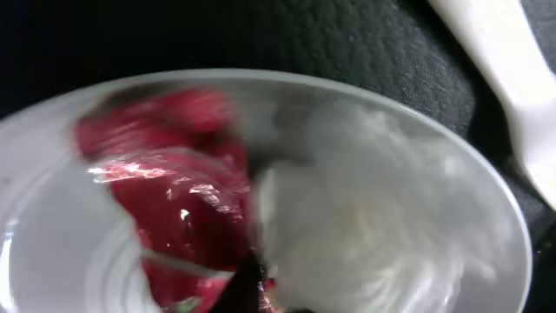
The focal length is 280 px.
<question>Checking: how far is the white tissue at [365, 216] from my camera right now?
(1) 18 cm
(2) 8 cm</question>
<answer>(2)</answer>
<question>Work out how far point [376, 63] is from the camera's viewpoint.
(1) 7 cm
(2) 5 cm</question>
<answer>(1)</answer>
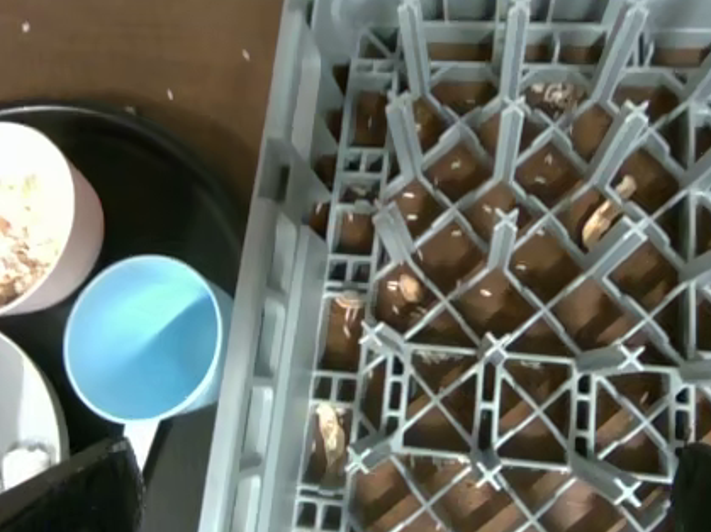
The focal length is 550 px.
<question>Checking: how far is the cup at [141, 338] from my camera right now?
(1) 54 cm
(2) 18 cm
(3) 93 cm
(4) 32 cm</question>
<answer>(4)</answer>
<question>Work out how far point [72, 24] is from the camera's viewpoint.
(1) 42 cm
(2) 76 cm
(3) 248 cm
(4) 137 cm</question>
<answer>(1)</answer>
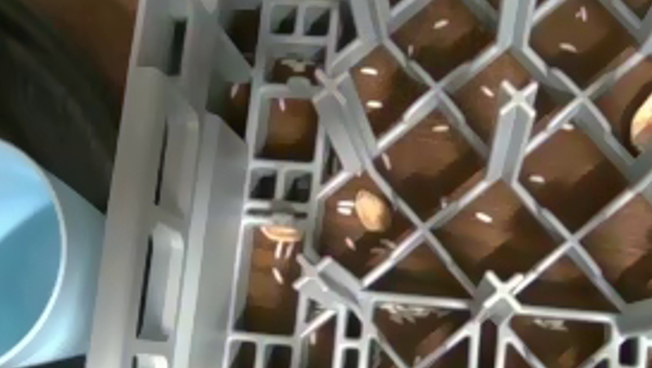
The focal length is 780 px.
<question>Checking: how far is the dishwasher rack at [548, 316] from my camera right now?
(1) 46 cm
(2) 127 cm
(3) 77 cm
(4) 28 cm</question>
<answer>(4)</answer>
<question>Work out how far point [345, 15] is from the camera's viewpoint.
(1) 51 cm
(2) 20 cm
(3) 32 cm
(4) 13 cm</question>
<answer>(3)</answer>
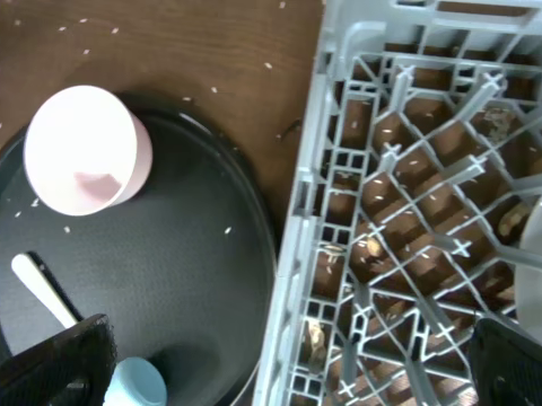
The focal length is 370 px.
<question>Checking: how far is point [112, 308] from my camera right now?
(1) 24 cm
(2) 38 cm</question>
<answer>(2)</answer>
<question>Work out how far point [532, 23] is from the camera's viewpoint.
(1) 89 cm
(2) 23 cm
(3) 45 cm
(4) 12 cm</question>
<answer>(2)</answer>
